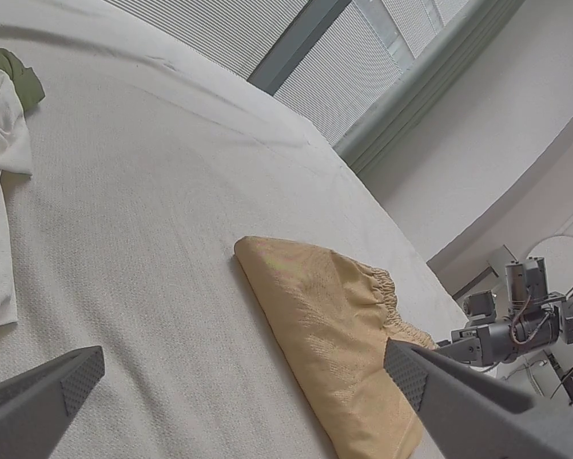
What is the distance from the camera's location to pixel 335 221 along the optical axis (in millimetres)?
632

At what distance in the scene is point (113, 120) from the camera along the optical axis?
30.1 centimetres

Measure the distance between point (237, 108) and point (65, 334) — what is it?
0.689 m

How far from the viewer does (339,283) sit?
1.193 ft

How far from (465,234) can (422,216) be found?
32.5 centimetres

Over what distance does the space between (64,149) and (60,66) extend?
7.05 inches

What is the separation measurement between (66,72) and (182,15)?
93.4 centimetres

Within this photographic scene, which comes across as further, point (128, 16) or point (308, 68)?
point (308, 68)

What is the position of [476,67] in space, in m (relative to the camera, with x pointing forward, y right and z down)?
(1.736, 1.368, -1.079)

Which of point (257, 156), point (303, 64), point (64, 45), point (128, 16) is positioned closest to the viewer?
point (64, 45)

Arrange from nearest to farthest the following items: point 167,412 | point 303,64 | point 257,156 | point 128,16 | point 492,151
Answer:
point 167,412 → point 257,156 → point 128,16 → point 303,64 → point 492,151

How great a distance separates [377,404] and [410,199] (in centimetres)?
195.0

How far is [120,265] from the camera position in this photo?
0.201m

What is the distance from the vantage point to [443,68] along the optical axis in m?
1.665

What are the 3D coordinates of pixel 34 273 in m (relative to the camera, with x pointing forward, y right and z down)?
(0.143, -0.154, 0.031)

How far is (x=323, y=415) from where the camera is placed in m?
0.226

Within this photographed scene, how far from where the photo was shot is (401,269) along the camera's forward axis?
29.55 inches

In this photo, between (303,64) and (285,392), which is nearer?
(285,392)

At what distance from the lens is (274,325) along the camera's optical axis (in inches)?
10.46

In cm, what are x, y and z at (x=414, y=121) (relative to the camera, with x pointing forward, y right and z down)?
(193.4, 91.3, -72.7)

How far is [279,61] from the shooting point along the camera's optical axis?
50.92 inches

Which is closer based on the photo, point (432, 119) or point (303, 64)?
point (303, 64)

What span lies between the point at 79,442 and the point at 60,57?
0.444 meters
